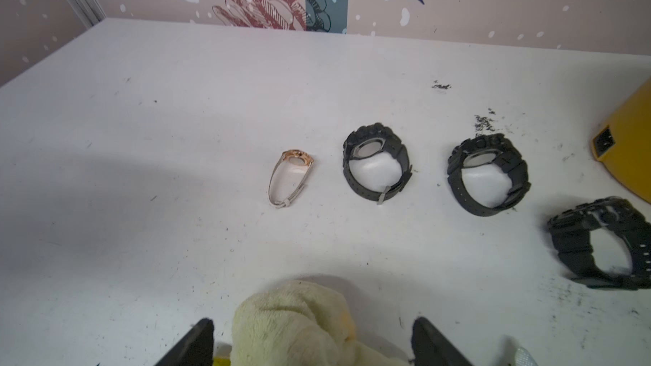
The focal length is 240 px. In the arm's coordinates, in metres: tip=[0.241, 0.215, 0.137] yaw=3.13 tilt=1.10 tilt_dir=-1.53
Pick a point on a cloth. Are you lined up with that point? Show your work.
Cloth: at (301, 364)
Going straight down, the gripper lands at: (322, 346)
Offset right in the image ~ -0.011 m
Offset up in the image ~ -0.008 m
Image right, in the arm's axes = (cos(yaw), sin(yaw)) = (cos(3.13), sin(3.13)) = (-1.000, 0.012)
Image up, in the arm's axes = (-sin(yaw), cos(yaw)) = (-0.012, -1.000)
Move = offset right * image right + offset up * image up = -0.011 * (-1.000, 0.012) + (-0.008) * (-0.012, -1.000) = (0.011, 0.008) m
Goal = tip + move = (0.241, 0.215) + (0.011, 0.008) = (0.252, 0.223) m
Distance to move = sqrt(0.011**2 + 0.008**2) = 0.014 m
Lined up (within 0.02 m)? 0.014 < 0.02, so yes
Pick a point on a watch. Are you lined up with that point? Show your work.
Watch: at (488, 149)
Going straight down, the gripper lands at: (322, 346)
Offset right in the image ~ 0.173 m
Offset up in the image ~ 0.170 m
Image right, in the arm's axes = (cos(yaw), sin(yaw)) = (cos(3.13), sin(3.13)) = (-1.000, 0.012)
Image up, in the arm's axes = (-sin(yaw), cos(yaw)) = (-0.012, -1.000)
Move = offset right * image right + offset up * image up = 0.173 * (-1.000, 0.012) + 0.170 * (-0.012, -1.000) = (-0.175, -0.168) m
Goal = tip + move = (0.241, 0.215) + (-0.175, -0.168) = (0.066, 0.047) m
Distance to move = sqrt((-0.175)**2 + (-0.168)**2) = 0.243 m
Lined up (within 0.02 m)? 0.243 >= 0.02, so no
